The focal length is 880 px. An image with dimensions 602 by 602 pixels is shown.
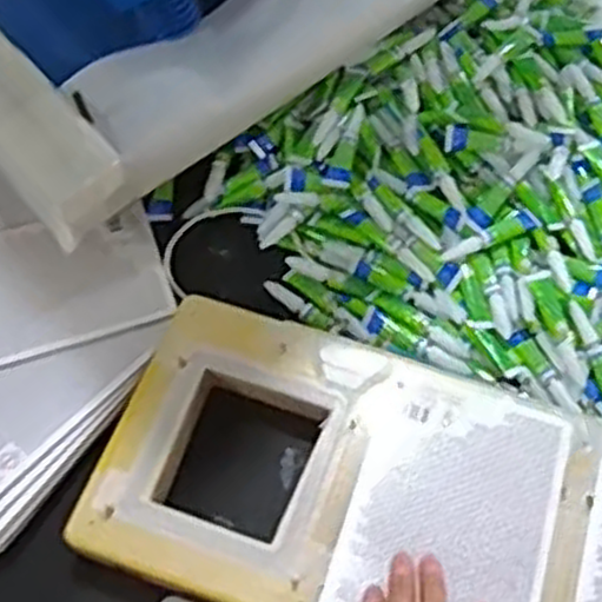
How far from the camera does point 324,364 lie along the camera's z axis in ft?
1.95

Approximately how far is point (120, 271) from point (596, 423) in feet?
1.14

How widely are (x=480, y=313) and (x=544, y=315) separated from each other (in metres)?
0.04

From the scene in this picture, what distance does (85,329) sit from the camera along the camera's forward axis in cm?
63.4

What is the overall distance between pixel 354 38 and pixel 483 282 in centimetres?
21.1

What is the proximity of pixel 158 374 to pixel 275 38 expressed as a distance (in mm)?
253

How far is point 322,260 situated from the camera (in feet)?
2.13

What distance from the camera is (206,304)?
61.3 centimetres

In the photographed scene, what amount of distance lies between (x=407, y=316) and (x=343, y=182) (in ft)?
0.36

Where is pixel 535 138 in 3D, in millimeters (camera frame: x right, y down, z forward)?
(177, -122, 638)

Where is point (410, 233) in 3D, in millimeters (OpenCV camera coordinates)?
(80, -49, 632)

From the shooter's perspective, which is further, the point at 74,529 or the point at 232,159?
the point at 232,159

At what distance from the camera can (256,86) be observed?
0.64 m

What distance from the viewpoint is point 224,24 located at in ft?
2.10

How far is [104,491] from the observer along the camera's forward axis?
564mm

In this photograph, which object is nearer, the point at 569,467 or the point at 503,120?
the point at 569,467

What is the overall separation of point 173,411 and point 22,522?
11.0 cm

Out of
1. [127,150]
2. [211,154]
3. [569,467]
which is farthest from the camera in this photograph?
[211,154]

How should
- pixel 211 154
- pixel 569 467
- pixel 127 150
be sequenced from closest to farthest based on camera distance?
pixel 569 467 < pixel 127 150 < pixel 211 154

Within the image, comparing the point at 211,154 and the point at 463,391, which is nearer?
the point at 463,391

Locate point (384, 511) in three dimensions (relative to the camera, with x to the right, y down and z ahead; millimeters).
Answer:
(50, 117, 523)

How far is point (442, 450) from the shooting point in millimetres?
535

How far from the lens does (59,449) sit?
0.60m
